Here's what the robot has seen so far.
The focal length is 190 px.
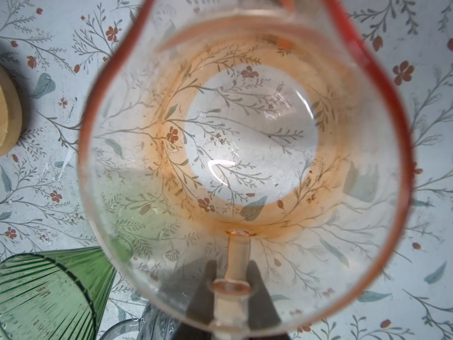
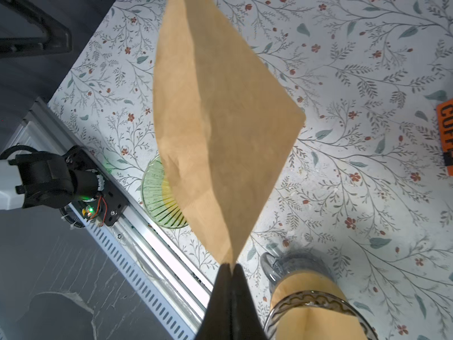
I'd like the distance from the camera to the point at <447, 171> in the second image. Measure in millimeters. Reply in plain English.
In camera coordinates, the point at <447, 171> in the second image has a depth of 299 mm.

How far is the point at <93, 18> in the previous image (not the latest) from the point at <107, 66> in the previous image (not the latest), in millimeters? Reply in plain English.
Measured point to point, the point at <93, 18> in the previous image (not the latest) and the point at <107, 66> in the previous image (not the latest) are 43 mm apart.

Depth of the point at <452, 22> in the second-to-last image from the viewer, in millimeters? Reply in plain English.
The distance between the lens and the point at <452, 22> in the second-to-last image is 142 mm.

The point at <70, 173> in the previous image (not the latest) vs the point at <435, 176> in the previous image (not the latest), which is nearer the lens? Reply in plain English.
Of the point at <70, 173> in the previous image (not the latest) and the point at <435, 176> in the previous image (not the latest), the lower depth value goes to the point at <435, 176> in the previous image (not the latest).

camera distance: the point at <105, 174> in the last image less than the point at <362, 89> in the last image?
No.

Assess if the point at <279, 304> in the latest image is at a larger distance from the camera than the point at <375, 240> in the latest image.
No.

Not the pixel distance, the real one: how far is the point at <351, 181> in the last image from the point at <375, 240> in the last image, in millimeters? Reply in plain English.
The point at <351, 181> in the last image and the point at <375, 240> in the last image are 97 mm apart.

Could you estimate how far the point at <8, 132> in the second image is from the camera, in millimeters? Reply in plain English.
The point at <8, 132> in the second image sits 550 mm from the camera.

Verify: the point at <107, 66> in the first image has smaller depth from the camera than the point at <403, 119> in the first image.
No.

